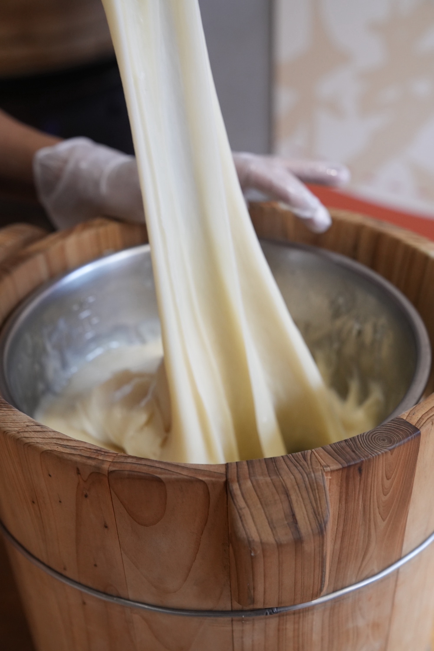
Question: How far does the clear plastic glove at (x=119, y=192) extend at its longest (mm)?
Answer: approx. 217 mm

